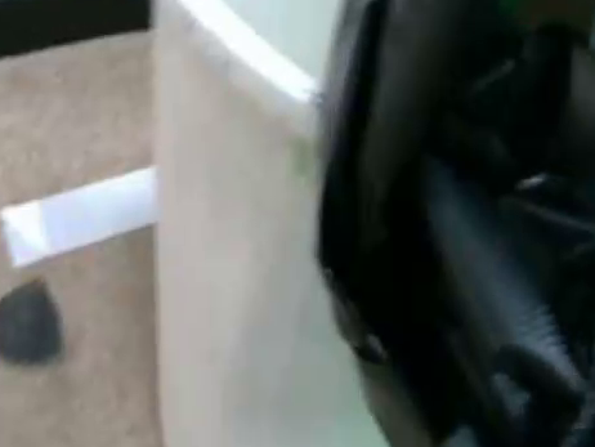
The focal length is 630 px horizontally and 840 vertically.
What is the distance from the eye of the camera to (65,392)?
0.40m

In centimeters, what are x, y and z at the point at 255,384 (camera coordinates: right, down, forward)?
(-1.9, 5.3, 27.3)

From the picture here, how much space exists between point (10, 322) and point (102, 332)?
2.58 inches

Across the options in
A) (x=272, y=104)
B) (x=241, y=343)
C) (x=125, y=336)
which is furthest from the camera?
(x=125, y=336)

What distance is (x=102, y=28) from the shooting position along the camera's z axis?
2.039ft

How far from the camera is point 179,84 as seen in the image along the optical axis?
0.23 meters

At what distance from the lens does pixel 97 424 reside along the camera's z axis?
0.39m

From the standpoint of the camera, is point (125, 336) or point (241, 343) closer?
point (241, 343)

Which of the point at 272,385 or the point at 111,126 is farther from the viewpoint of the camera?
the point at 111,126

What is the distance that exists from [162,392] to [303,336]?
0.446 feet

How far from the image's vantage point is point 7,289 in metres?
0.43

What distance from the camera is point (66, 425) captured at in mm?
389

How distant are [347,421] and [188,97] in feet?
0.40

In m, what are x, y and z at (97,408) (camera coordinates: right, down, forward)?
(-0.133, 0.093, 0.401)

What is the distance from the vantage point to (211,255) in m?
0.25

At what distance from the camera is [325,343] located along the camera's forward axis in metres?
0.25

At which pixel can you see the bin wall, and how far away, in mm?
[253, 394], 277 mm

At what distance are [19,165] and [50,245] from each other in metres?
0.08
